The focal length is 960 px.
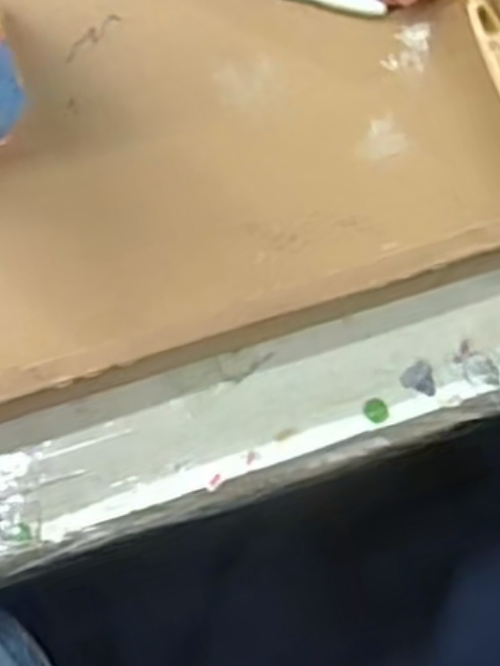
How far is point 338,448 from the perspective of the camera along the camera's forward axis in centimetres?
41.7

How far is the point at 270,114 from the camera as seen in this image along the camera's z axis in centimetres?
43.8

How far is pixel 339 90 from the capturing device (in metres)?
0.441

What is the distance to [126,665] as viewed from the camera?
529 mm

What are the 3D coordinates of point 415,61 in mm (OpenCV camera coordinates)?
(78, -129, 446)

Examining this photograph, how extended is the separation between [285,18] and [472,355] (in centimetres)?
18.0

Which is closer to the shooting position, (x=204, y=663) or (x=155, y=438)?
(x=155, y=438)

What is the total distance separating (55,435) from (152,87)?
165mm

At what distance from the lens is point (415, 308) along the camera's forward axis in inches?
16.88

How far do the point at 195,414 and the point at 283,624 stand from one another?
0.167m

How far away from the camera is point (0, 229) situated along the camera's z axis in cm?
42.2

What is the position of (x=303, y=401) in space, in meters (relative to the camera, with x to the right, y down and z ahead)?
(0.023, 0.029, 0.421)

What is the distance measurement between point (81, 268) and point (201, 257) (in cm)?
5.4

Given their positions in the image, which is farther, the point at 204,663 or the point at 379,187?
the point at 204,663

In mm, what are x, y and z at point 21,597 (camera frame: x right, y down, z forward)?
(-127, 145, 542)

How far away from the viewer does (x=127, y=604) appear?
1.769 ft

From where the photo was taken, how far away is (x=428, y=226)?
0.438m

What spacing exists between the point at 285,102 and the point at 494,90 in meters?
0.098

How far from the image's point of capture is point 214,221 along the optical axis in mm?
432

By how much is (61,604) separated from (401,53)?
346 millimetres
